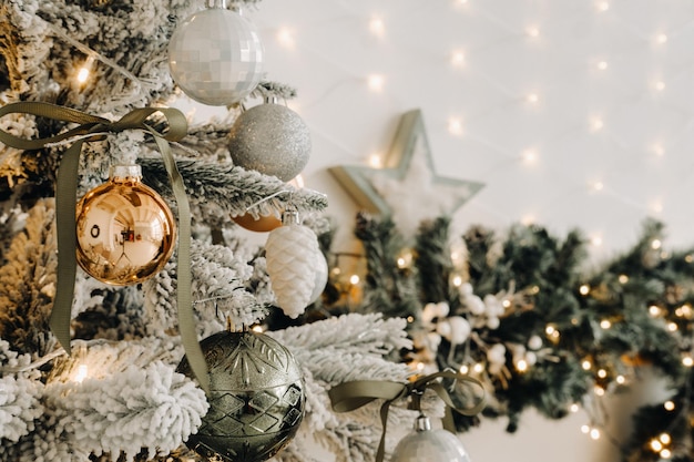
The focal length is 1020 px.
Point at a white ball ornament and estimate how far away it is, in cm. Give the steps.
Position in the image: (216, 57)
Opposite edges: (194, 13), (238, 101)
Apparent size = √((238 - 194)² + (101 - 13)²) = 98 px
Physical size ≈ 6.4 cm
Depth = focal length · physical size / apparent size = 1020 · 6.4 / 98 = 66.6 cm
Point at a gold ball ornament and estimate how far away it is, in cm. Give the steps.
Position in the image: (123, 229)
Opposite edges: (121, 285), (126, 165)
Apparent size = √((126 - 121)² + (285 - 165)²) = 120 px
Physical size ≈ 7.3 cm
Depth = focal length · physical size / apparent size = 1020 · 7.3 / 120 = 62.0 cm
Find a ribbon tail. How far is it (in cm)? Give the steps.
Position in the image: (185, 271)
Opposite edges: (165, 141), (207, 393)
Apparent size = √((207 - 165)² + (393 - 141)²) = 255 px
Physical size ≈ 15.1 cm
Depth = focal length · physical size / apparent size = 1020 · 15.1 / 255 = 60.4 cm
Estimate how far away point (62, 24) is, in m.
0.684
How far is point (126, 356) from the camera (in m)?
0.690
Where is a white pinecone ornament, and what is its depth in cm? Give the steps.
Position in the image: (293, 265)
Opposite edges: (291, 212), (296, 317)
Apparent size = √((296 - 291)² + (317 - 212)²) = 105 px
Physical size ≈ 7.2 cm
Depth = focal length · physical size / apparent size = 1020 · 7.2 / 105 = 69.9 cm
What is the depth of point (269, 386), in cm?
67.0
